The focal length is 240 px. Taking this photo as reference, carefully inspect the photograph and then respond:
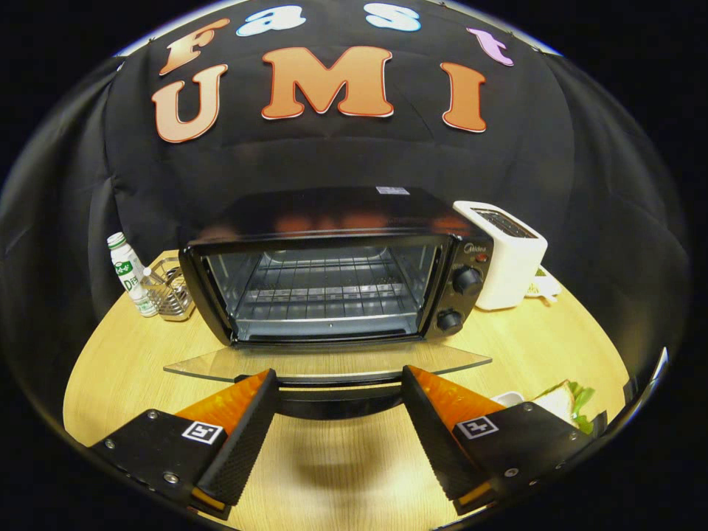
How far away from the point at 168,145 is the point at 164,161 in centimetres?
6.2

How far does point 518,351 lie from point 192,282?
0.466 metres

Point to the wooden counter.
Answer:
(136, 369)

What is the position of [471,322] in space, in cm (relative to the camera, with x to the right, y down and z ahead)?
(20.2, 10.8, 36.6)

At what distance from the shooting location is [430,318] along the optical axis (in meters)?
0.281

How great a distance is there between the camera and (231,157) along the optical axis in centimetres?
54.7

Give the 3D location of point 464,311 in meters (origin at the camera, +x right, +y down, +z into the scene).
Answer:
(0.143, 0.066, 0.282)

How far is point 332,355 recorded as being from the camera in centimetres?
30.1

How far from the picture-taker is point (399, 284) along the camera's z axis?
0.369 metres

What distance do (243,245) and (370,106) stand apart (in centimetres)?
56.2

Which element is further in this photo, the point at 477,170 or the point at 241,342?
the point at 477,170

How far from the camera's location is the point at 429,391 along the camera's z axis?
4.17 inches

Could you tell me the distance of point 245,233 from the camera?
0.212m

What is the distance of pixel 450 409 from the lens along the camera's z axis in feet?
0.277

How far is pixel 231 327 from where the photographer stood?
0.261 meters

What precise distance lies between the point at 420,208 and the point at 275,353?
288mm

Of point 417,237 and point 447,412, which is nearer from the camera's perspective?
point 447,412
